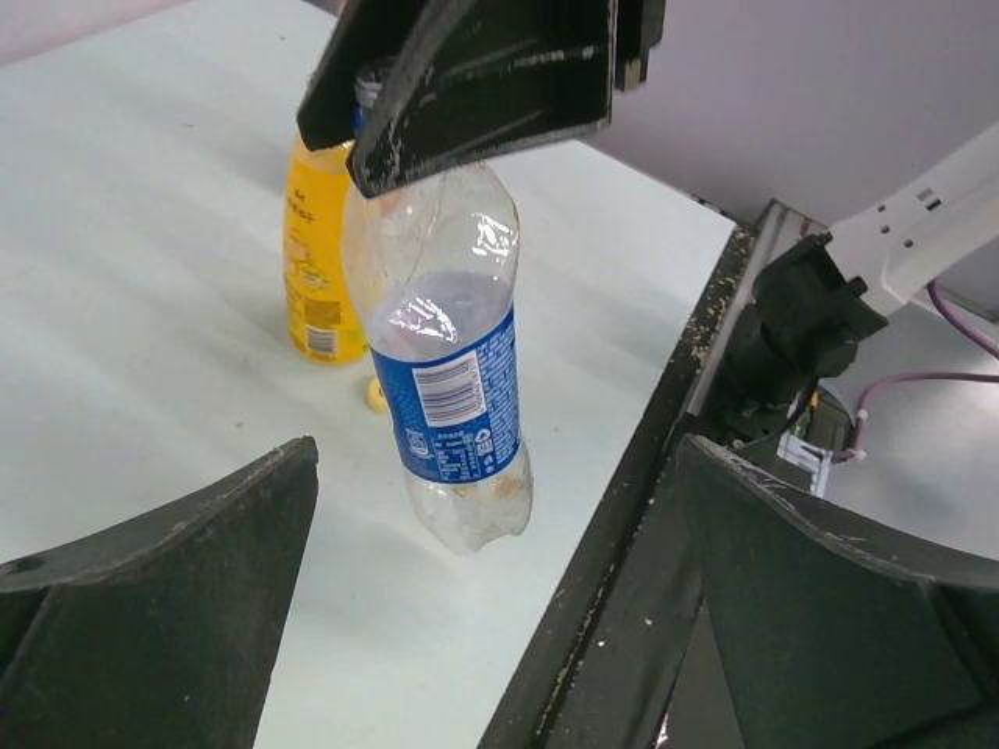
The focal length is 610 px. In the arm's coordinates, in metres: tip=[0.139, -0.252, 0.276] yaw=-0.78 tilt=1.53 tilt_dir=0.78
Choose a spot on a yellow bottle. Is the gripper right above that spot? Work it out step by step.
Yellow bottle: pixel (317, 256)
Where the gripper would land: (407, 678)
Gap right in the image ≈ -0.086 m
Gap up in the image ≈ 0.218 m
Image right, in the arm's axes = (cos(yaw), sin(yaw)) = (cos(-0.78), sin(-0.78)) = (0.711, -0.703)
Image up, in the arm's axes = (-sin(yaw), cos(yaw)) = (0.703, 0.711)
Move = gap right * image right + gap up * image up = -0.086 * (0.711, -0.703) + 0.218 * (0.703, 0.711) = (0.092, 0.215) m
New position = tip + move = (0.139, -0.252) + (0.092, 0.215) = (0.231, -0.037) m
Length of the move = sqrt(0.092^2 + 0.215^2) = 0.234 m
Lined up (within 0.02 m)? 0.234 >= 0.02, so no
